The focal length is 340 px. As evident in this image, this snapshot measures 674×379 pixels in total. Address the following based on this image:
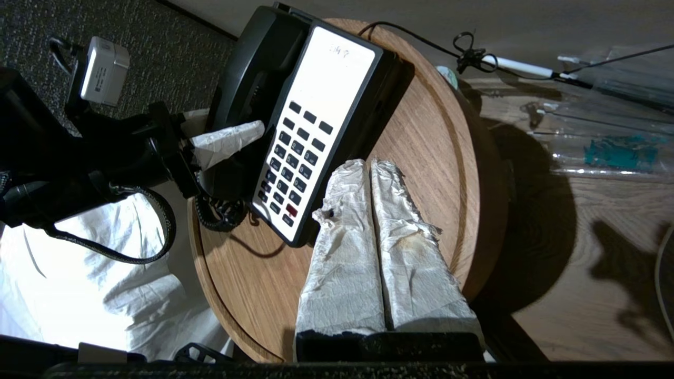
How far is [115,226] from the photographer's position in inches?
23.51

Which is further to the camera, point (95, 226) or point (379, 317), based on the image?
point (95, 226)

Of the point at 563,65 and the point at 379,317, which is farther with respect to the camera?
the point at 563,65

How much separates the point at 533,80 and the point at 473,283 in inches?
20.55

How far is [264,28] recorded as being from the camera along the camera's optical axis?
30.4cm

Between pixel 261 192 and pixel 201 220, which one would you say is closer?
pixel 261 192

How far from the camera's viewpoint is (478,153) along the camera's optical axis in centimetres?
26.3

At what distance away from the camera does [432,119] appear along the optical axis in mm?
288

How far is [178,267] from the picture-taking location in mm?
690

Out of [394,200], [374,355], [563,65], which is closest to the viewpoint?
[374,355]

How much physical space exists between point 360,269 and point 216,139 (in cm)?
26.7

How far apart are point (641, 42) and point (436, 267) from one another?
0.572 m

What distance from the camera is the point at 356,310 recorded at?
0.242ft

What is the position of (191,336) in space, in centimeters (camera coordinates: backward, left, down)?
(-74.9, 32.1, 32.0)

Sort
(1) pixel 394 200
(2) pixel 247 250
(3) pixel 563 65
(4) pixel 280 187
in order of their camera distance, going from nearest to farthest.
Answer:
(1) pixel 394 200
(4) pixel 280 187
(2) pixel 247 250
(3) pixel 563 65

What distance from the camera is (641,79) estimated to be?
517 millimetres

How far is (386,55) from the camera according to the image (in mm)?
269

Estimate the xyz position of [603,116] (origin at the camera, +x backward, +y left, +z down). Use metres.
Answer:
(-0.593, -0.469, -0.134)

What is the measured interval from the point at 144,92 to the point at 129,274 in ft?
1.074

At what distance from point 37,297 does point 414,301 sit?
891mm

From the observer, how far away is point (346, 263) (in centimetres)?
8.3

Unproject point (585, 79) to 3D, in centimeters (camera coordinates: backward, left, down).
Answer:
(-55.7, -41.1, -18.6)

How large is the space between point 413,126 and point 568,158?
1.721 feet
